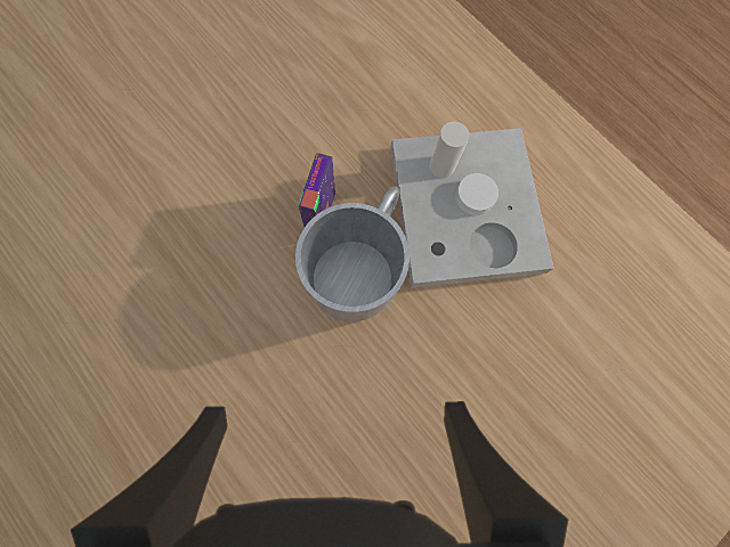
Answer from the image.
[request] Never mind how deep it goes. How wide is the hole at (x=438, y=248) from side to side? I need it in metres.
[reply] 0.015
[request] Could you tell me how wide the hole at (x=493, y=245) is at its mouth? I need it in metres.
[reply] 0.049
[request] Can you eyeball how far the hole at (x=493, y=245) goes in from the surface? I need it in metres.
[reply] 0.012
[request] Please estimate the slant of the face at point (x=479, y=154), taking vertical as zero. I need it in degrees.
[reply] 90
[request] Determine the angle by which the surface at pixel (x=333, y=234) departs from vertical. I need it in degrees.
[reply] 4
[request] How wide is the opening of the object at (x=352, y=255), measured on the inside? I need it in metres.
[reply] 0.089
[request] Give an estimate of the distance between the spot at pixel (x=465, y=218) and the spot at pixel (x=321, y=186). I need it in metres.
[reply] 0.158
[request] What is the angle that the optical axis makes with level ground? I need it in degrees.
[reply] 75
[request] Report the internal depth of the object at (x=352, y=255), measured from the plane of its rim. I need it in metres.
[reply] 0.079
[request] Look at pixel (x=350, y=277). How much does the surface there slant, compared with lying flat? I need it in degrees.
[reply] 0
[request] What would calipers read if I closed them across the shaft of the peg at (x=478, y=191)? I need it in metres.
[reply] 0.041
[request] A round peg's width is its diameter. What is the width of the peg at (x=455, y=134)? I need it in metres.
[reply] 0.027
